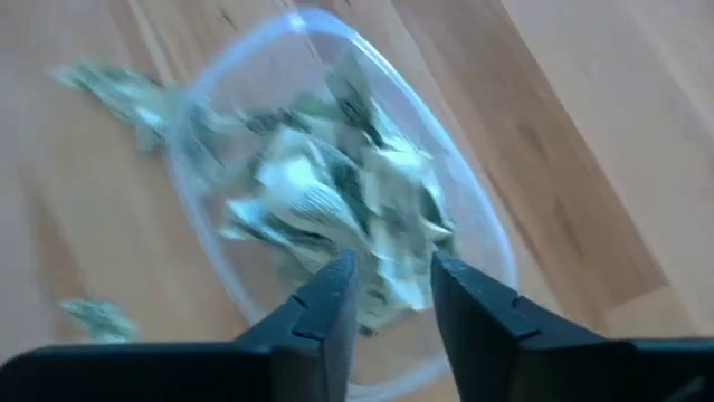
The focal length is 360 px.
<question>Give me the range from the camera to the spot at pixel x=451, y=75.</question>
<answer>17.2 cm</answer>
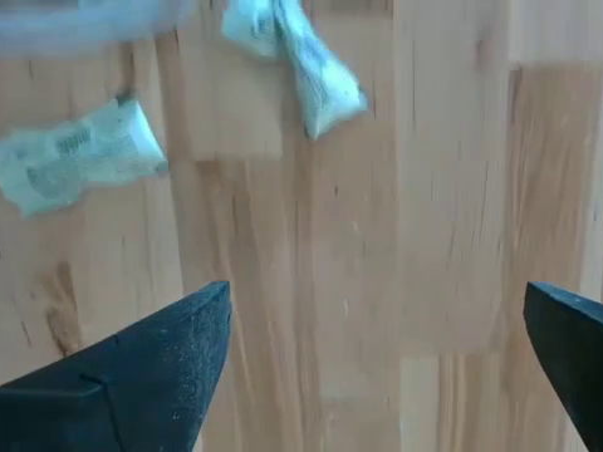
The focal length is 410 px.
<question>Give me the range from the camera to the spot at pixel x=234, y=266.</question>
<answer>16.9 cm</answer>
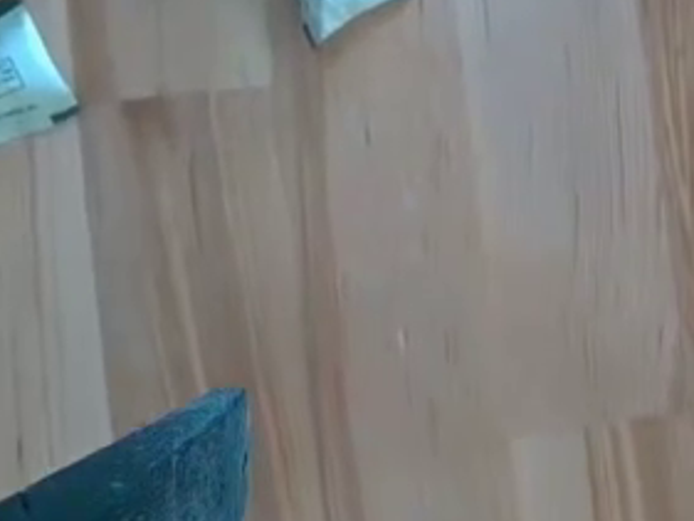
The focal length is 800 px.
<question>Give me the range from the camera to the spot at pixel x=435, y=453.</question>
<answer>18.1 cm</answer>
